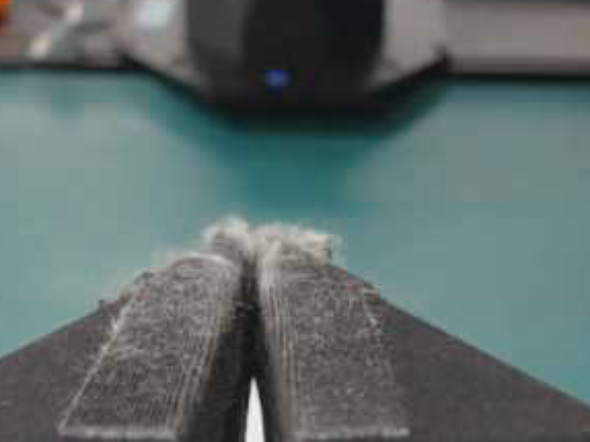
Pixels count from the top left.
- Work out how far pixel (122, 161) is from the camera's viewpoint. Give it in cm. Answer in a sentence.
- Pixel (122, 161) appears at a camera distance of 74.8cm.
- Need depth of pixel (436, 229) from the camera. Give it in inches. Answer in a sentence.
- The estimated depth of pixel (436, 229) from the camera is 27.6in.
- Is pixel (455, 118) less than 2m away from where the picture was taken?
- Yes
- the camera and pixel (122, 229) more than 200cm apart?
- No
